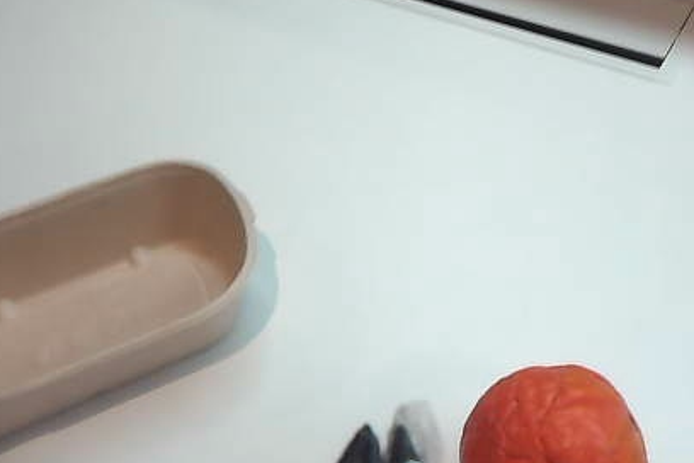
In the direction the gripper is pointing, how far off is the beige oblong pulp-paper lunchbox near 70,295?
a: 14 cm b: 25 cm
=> b
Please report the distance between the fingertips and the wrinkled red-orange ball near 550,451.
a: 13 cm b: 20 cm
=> b
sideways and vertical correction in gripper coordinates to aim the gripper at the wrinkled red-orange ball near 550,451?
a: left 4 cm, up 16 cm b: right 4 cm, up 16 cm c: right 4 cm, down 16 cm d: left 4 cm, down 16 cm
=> c
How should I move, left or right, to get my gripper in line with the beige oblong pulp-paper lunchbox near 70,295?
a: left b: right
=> a
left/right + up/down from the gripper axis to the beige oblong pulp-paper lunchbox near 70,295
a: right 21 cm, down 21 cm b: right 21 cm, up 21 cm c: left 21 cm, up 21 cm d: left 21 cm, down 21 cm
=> d
